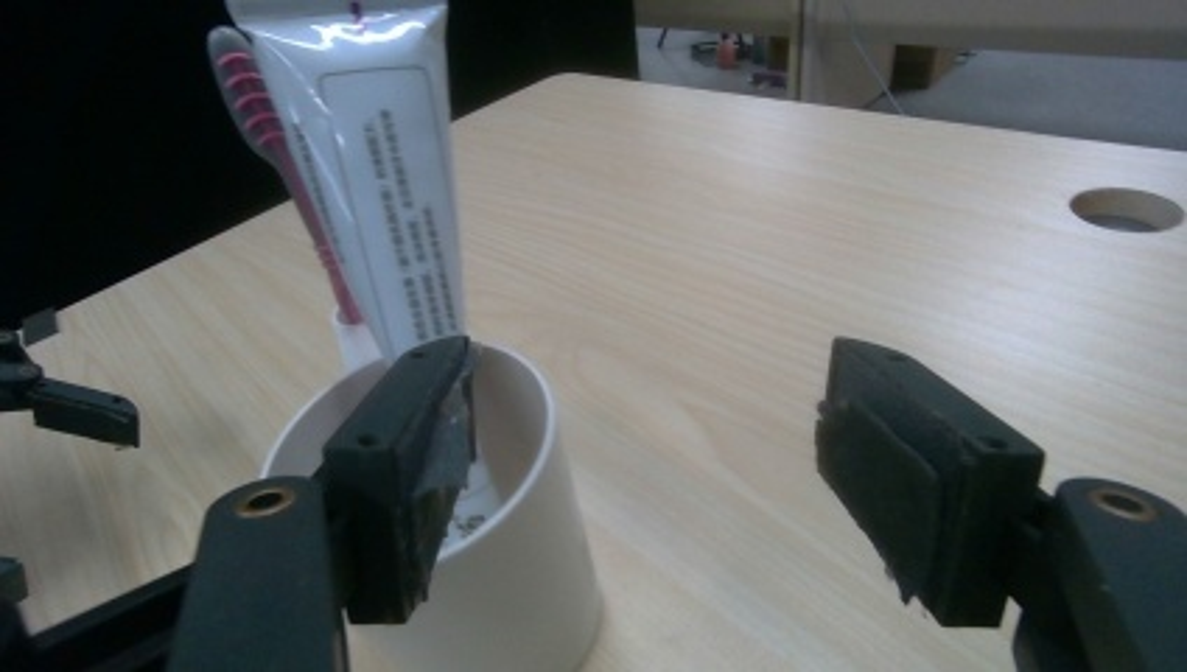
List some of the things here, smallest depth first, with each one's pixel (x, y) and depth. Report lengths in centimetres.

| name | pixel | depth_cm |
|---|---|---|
| white toothpaste tube | [359, 91] | 13.3 |
| white cup | [513, 586] | 15.0 |

